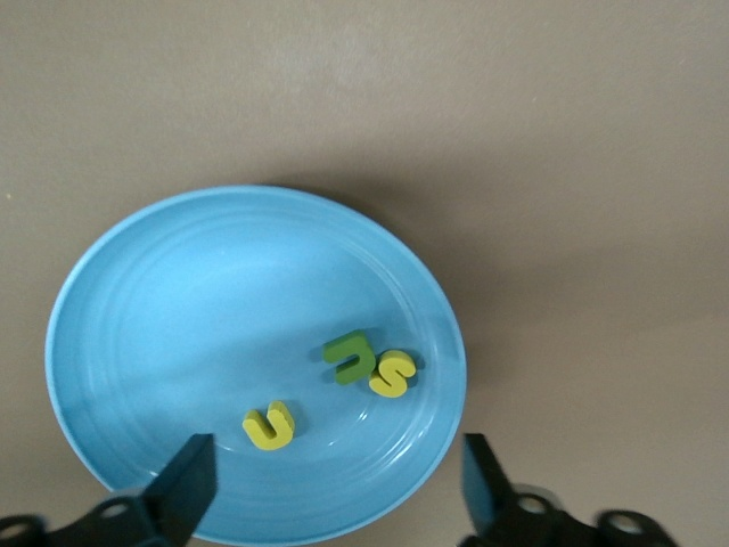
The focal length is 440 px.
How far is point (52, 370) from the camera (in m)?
0.20
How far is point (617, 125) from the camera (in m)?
0.21
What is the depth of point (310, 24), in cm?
18.5
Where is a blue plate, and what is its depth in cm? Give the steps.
Pixel: (196, 316)
Edge pixels: (75, 265), (438, 461)
Size in the image = √((438 - 75)² + (461 - 265)²) = 413 px
Actual size ≈ 19.3 cm
Depth = focal length · actual size / size in the image = 440 · 19.3 / 413 = 20.6 cm
